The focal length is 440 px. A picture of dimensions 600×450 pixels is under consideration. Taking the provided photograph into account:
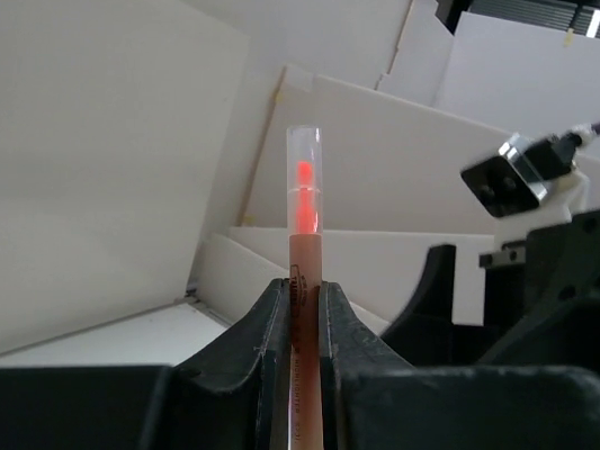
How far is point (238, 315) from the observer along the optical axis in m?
0.987

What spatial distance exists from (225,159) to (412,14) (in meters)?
0.822

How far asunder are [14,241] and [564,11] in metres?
3.428

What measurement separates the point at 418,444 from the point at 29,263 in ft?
2.452

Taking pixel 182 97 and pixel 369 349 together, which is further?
pixel 182 97

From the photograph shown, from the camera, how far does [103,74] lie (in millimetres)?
639

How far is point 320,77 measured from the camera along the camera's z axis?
101.0 cm

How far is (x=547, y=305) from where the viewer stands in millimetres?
170

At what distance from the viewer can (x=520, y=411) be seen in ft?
0.100

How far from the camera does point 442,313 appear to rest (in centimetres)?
26.4

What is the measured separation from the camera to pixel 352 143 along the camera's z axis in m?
0.951

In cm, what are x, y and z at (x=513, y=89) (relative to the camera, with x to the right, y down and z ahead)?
(86.5, -54.9, 174.3)

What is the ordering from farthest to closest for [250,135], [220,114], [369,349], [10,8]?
[250,135] → [220,114] → [10,8] → [369,349]

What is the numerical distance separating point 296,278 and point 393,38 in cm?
141.0

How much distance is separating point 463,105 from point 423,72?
29.9cm

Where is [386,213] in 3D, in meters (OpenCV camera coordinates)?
(0.178, -0.024, 0.893)

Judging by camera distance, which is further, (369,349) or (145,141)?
(145,141)

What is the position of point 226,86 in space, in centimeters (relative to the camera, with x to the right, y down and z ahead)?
(-13.7, -26.1, 84.9)

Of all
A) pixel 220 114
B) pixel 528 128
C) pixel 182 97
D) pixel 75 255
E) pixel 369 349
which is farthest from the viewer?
pixel 528 128

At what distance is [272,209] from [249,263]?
16.3 centimetres

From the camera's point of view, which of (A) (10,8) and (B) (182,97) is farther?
(B) (182,97)

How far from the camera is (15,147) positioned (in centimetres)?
58.1

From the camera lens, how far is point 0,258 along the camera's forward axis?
2.036 ft
